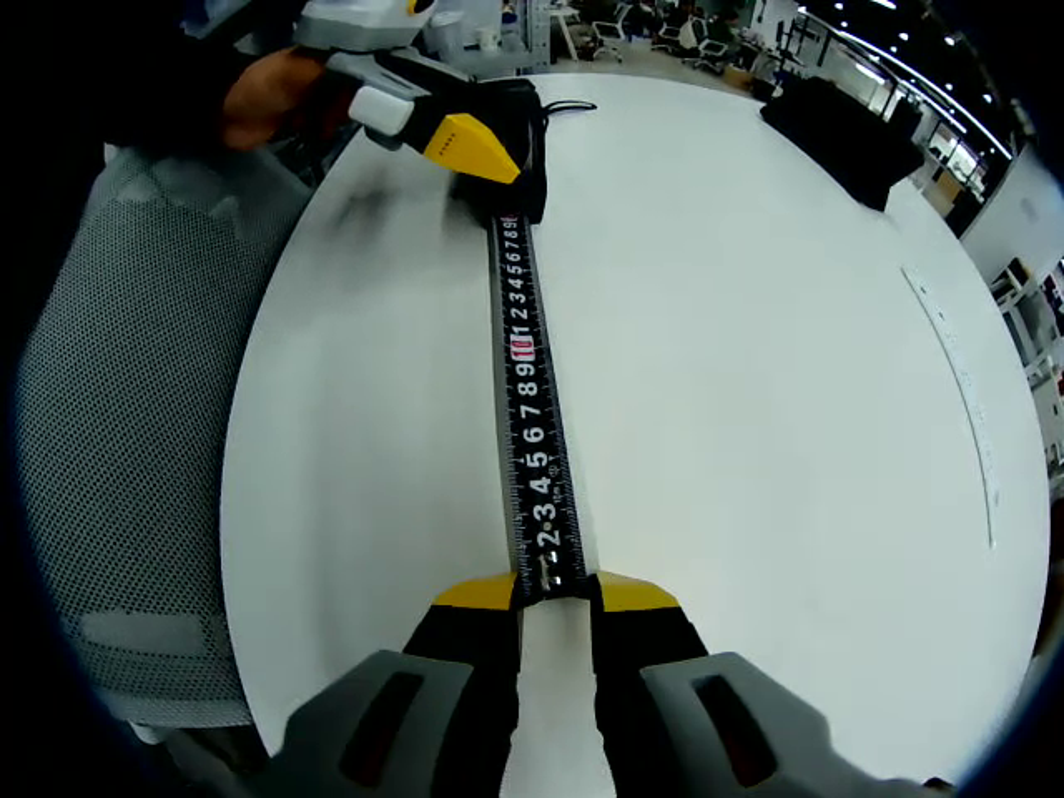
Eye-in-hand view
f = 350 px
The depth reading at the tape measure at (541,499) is 12.2 cm.
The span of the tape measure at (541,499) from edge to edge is 2.3 cm.
